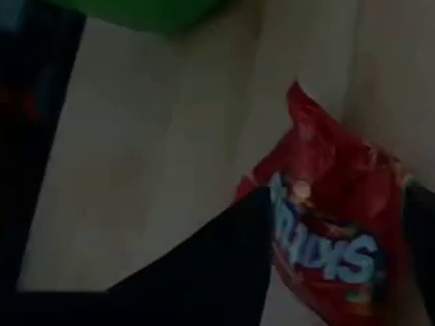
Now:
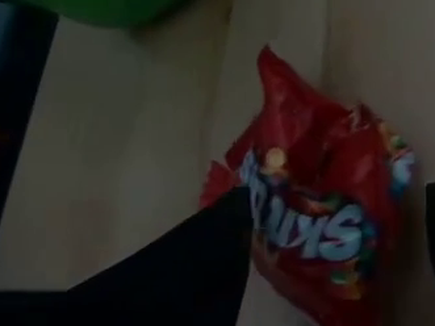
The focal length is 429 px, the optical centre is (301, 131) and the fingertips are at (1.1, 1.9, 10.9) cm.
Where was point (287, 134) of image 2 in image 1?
[312, 169]
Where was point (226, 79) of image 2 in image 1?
[255, 94]
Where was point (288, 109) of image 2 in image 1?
[314, 146]
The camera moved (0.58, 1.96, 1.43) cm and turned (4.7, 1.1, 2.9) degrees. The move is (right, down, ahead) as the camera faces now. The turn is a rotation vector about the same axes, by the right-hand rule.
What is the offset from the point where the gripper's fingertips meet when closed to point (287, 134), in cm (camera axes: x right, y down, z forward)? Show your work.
In image 1: (312, 169)
Lens distortion: small
Without the rotation = (312, 169) rotated by (-4.7, -1.1, -2.9) degrees = (307, 204)
Disparity in y = 204 - 134 = 70 px
Pixels from centre = 204 - 131 = 73 px
Depth = (focal length * move down - pixels from centre * move ahead) / disparity = (429 * 1.96 - 73 * 1.43) / 70 = (840.84 - 104.39) / 70 = 736.45 / 70 = 10.5 cm
Right of the camera = (x - centre x) * depth / focal length = (287 - 301) * 10.5 / 429 = -0.3 cm
Down from the camera = (y - centre y) * depth / focal length = (134 - 131) * 10.5 / 429 = 0.1 cm
From the fingertips = (right, down, depth) - fingertips = (-0.3, 0.1, 10.5) - (1.1, 1.9, 10.9) = (-1.4, -1.8, -0.4) cm
Between the fingers? maybe
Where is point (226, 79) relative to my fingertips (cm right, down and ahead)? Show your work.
In image 1: (255, 94)
Lens distortion: small
Without the rotation = (255, 94) rotated by (-4.7, -1.1, -2.9) degrees = (246, 132)
Disparity in y = 132 - 79 = 53 px
Pixels from centre = 132 - 131 = 1 px
Depth = (focal length * move down - pixels from centre * move ahead) / disparity = (429 * 1.96 - 1 * 1.43) / 53 = (840.84 - 1.43) / 53 = 839.41 / 53 = 15.8 cm
Right of the camera = (x - centre x) * depth / focal length = (226 - 301) * 15.8 / 429 = -2.8 cm
Down from the camera = (y - centre y) * depth / focal length = (79 - 131) * 15.8 / 429 = -1.9 cm
From the fingertips = (right, down, depth) - fingertips = (-2.8, -1.9, 15.8) - (1.1, 1.9, 10.9) = (-3.9, -3.8, 4.9) cm
Between the fingers? no
